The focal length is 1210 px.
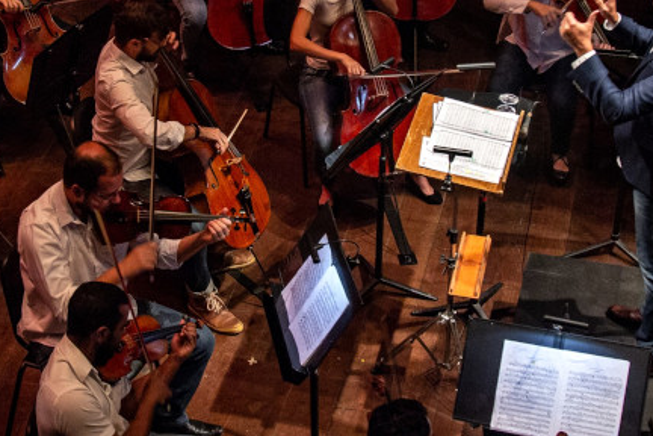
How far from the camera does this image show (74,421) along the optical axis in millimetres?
3771

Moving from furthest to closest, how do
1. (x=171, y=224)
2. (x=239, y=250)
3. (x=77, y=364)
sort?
(x=239, y=250), (x=171, y=224), (x=77, y=364)

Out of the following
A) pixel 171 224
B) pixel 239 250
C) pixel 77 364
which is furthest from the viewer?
pixel 239 250

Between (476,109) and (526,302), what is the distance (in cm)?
86

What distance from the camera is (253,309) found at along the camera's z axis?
18.5ft

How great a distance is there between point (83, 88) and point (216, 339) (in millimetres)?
2110

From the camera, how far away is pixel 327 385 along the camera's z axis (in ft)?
17.3

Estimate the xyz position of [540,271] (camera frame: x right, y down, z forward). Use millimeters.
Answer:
(949, 235, 5441)

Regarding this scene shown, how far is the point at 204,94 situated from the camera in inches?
217

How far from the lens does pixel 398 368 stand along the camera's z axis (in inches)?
211

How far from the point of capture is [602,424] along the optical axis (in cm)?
404

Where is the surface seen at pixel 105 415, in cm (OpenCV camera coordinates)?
(-70, 62, 384)

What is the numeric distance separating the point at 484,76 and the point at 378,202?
1.71m

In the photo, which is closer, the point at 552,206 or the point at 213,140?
the point at 213,140

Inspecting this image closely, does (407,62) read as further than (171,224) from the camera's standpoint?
Yes

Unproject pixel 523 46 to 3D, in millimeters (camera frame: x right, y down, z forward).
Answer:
(994, -865, 6081)

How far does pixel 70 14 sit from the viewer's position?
7197mm

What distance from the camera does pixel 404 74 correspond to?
5204mm

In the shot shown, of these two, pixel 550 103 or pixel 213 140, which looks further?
pixel 550 103

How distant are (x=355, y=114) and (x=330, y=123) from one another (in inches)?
11.1

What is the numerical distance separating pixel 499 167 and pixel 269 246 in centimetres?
146

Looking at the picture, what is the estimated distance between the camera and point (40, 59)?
5.25 meters

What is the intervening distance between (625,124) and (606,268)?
1.05 meters
